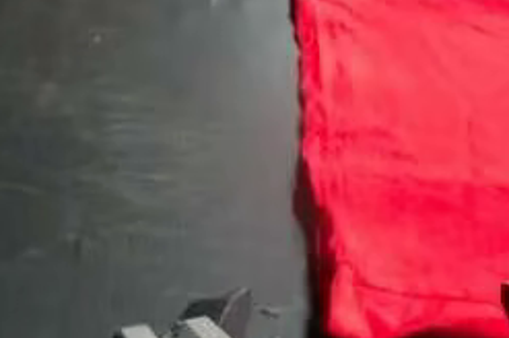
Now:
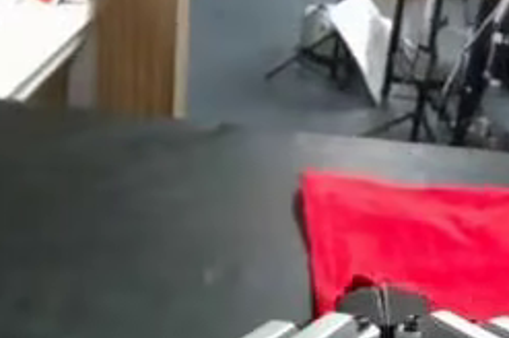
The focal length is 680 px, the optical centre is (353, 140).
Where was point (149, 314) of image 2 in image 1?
[161, 21]
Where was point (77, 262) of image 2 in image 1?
out of view
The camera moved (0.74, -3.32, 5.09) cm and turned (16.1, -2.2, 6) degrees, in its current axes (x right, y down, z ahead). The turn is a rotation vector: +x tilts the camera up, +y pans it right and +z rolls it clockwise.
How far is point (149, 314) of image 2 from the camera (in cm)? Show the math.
Match in image 1: (161, 21)
Lens distortion: small
With the camera's turn undone = (161, 21) rotated by (-16.1, 2.2, -6) degrees = (189, 233)
Shift in y = 233 - 314 = -81 px
Pixels from centre = 233 - 140 = 93 px
Depth = (focal length · move down - pixels from centre · move ahead) / shift = (680 · (-3.32) - 93 · 5.09) / (-81) = (-2257.6 - 473.37) / (-81) = -2730.97 / (-81) = 33.7 cm
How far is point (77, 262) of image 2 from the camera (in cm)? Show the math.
Match in image 1: out of view, so can't triangulate
Depth by eye ≈ 36.0 cm
